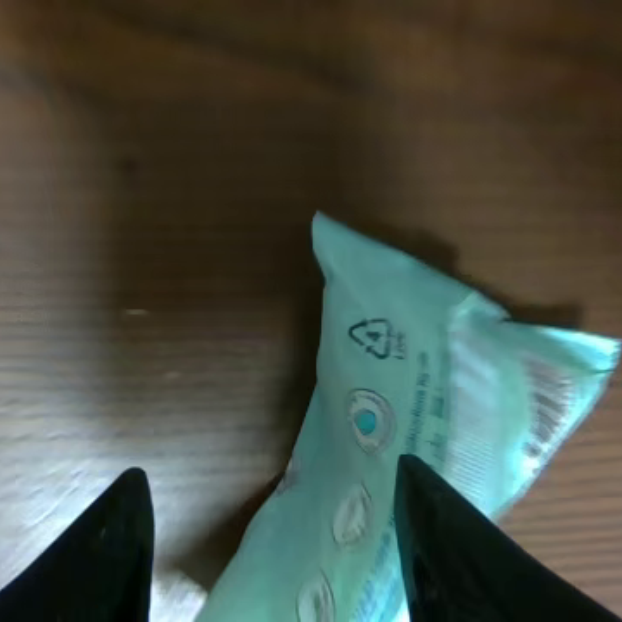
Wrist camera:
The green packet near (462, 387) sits 0.045 m from the gripper's fingertips.
